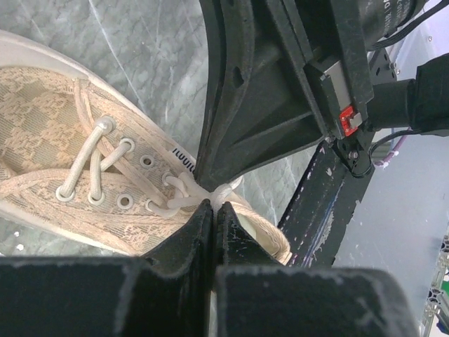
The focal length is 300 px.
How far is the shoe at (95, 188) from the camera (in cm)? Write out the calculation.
Real size ≈ 8.6 cm
Edge pixels: (78, 240), (125, 99)
Size in the image = √((125 − 78)² + (240 − 99)²) = 149 px
Distance from the camera = focal length × real size ÷ size in the image = 300 × 8.6 ÷ 149 = 17.3 cm
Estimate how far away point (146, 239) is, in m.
0.181
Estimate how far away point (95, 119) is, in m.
0.169
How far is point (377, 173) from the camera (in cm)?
47.3
